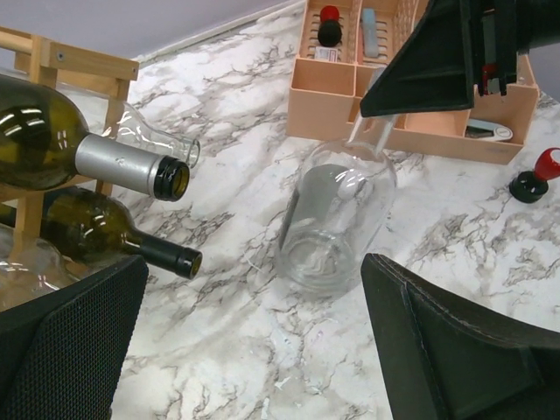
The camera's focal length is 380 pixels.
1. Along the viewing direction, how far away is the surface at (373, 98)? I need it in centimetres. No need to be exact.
28 centimetres
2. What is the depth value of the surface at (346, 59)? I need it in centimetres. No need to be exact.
63 centimetres
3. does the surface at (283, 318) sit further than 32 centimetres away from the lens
yes
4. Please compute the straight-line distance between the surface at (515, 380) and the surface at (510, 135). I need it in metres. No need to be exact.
0.58 metres
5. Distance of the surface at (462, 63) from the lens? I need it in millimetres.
245 millimetres
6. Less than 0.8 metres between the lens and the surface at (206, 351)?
yes
